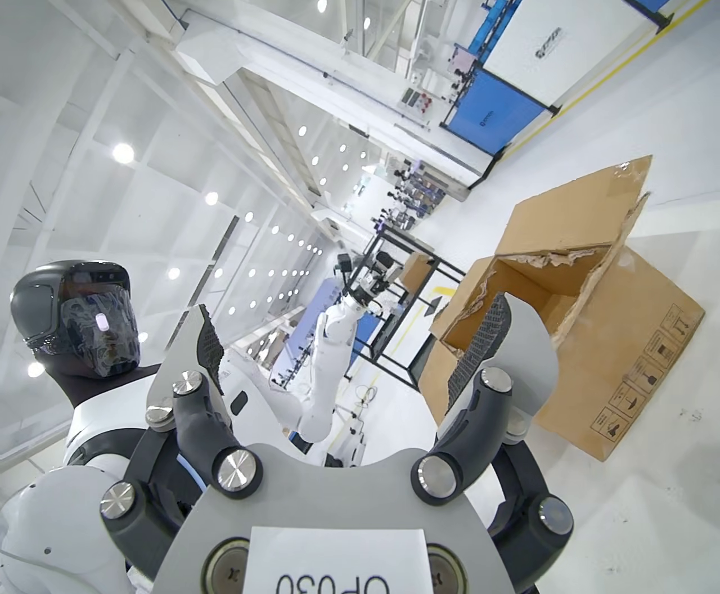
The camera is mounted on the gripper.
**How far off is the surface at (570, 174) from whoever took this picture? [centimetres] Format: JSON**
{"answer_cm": 192.3}

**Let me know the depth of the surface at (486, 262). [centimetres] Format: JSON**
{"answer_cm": 63.4}

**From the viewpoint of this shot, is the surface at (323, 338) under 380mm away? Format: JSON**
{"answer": false}

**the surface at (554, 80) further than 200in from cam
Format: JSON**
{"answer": false}

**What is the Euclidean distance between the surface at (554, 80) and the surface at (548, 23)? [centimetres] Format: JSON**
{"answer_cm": 67.0}

